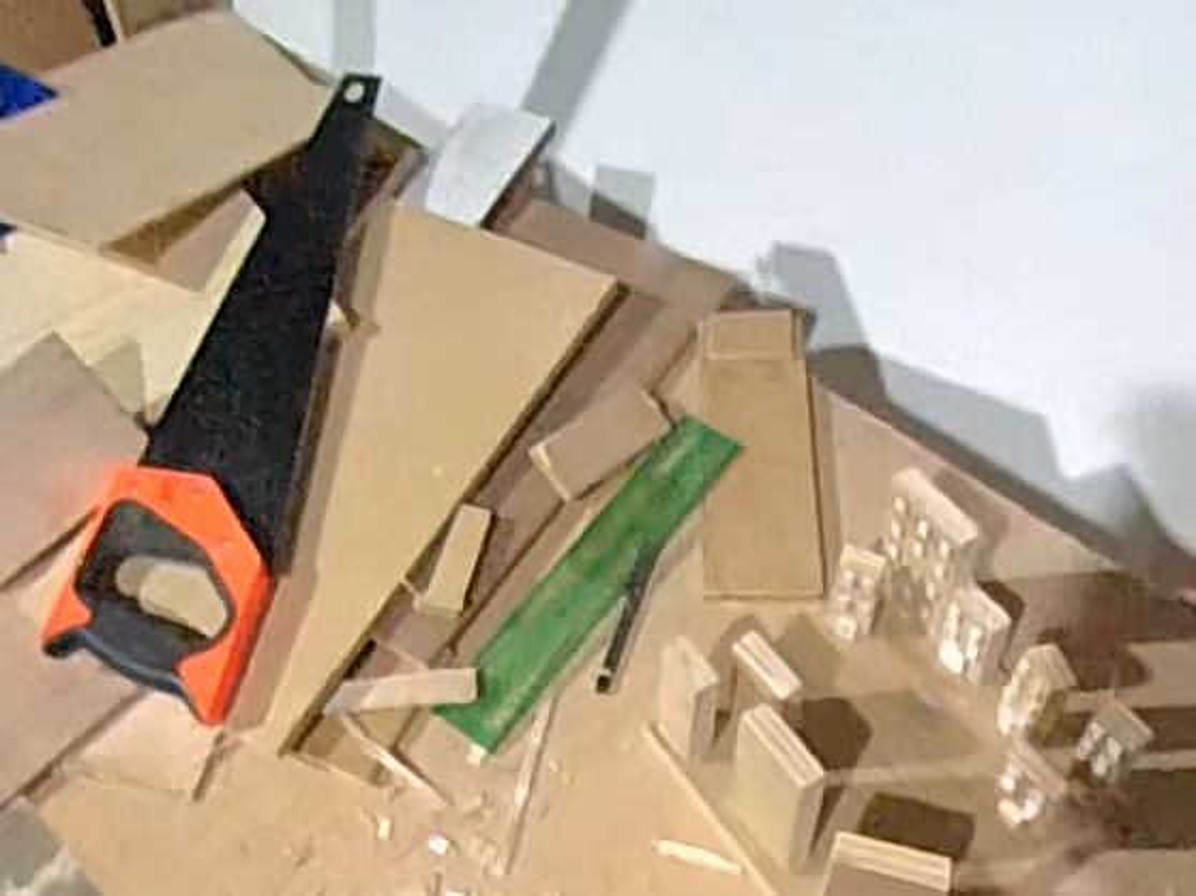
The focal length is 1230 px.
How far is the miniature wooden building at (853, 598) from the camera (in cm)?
69.8
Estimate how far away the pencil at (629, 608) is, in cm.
74.8
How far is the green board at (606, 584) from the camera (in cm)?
76.2
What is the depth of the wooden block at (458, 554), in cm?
73.8
